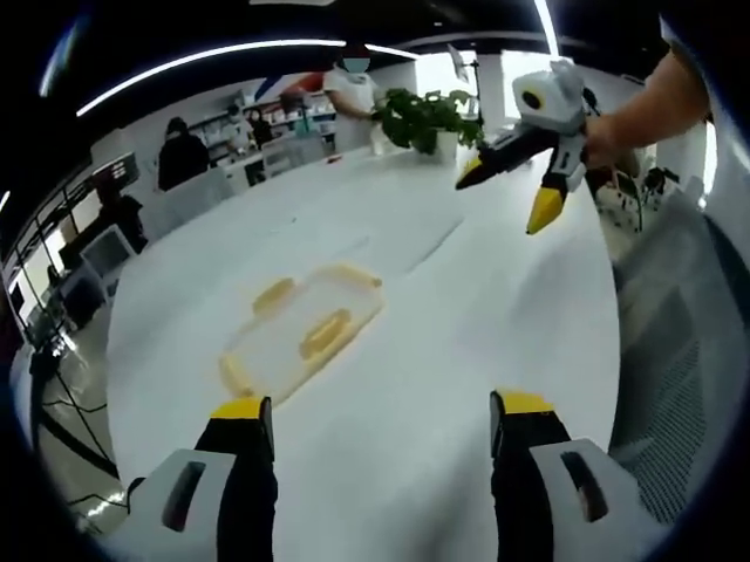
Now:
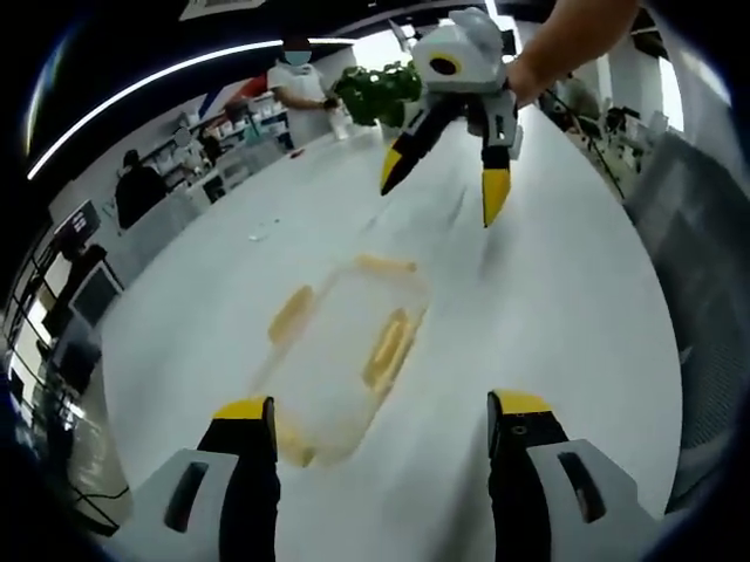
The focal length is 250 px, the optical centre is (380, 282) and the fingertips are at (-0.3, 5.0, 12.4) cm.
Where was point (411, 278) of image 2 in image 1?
[373, 290]
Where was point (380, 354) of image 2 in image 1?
[315, 336]
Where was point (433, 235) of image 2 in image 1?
[407, 261]
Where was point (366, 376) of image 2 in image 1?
[302, 351]
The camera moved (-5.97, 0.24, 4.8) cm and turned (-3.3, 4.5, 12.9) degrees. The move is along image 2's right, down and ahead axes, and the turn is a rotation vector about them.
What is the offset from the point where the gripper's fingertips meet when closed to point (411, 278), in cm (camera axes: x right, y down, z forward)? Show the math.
In image 1: (373, 290)
Lens distortion: small
With the camera's turn undone = (373, 290) rotated by (3.3, -4.5, -12.9) degrees = (354, 279)
Shift in x = 354 - 411 = -57 px
Pixels from centre = 354 - 380 = -26 px
Depth = (focal length · move right - pixels from centre · move ahead) / shift = (250 · (-5.97) - (-26) · 4.8) / (-57) = (-1492.5 - (-124.8)) / (-57) = -1367.7 / (-57) = 24.0 cm
Right of the camera = (x - centre x) · depth / focal length = (411 - 380) · 24.0 / 250 = 3.0 cm
Down from the camera = (y - centre y) · depth / focal length = (278 - 282) · 24.0 / 250 = -0.4 cm
From the fingertips = (right, down, depth) - fingertips = (3.0, -0.4, 24.0) - (-0.3, 5.0, 12.4) = (3.3, -5.4, 11.6) cm
Is that point where the fingertips would close? no
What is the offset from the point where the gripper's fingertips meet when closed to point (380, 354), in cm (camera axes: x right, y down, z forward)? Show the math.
In image 1: (315, 336)
Lens distortion: small
With the camera's turn undone = (315, 336) rotated by (3.3, -4.5, -12.9) degrees = (307, 338)
Shift in x = 307 - 380 = -73 px
Pixels from centre = 307 - 380 = -73 px
Depth = (focal length · move right - pixels from centre · move ahead) / shift = (250 · (-5.97) - (-73) · 4.8) / (-73) = (-1492.5 - (-350.4)) / (-73) = -1142.1 / (-73) = 15.6 cm
Right of the camera = (x - centre x) · depth / focal length = (380 - 380) · 15.6 / 250 = 0.0 cm
Down from the camera = (y - centre y) · depth / focal length = (354 - 282) · 15.6 / 250 = 4.5 cm
From the fingertips = (right, down, depth) - fingertips = (0.0, 4.5, 15.6) - (-0.3, 5.0, 12.4) = (0.3, -0.5, 3.2) cm
Is that point where the fingertips would close? no
